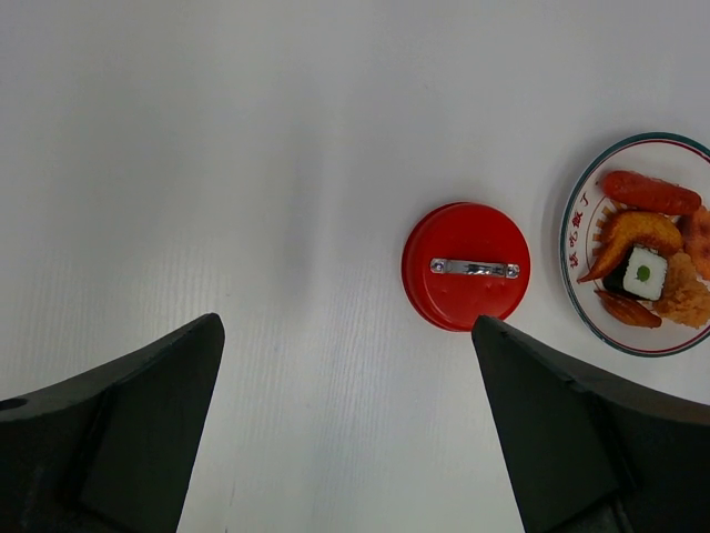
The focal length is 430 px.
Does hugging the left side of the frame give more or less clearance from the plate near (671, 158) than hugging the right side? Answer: more
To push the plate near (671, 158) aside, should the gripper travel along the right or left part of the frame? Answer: right
